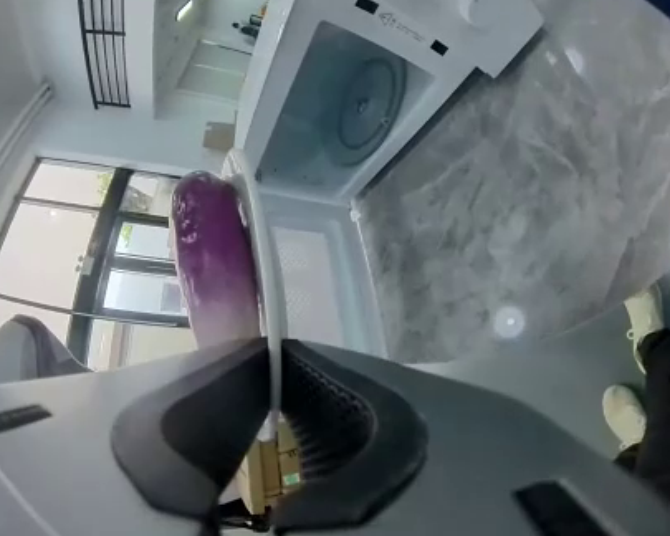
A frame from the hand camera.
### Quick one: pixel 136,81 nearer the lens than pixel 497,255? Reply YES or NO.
NO

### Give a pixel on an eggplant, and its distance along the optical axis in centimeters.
214,247, 10 cm

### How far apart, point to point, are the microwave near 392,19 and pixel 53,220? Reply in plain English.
That's roughly 486 cm.

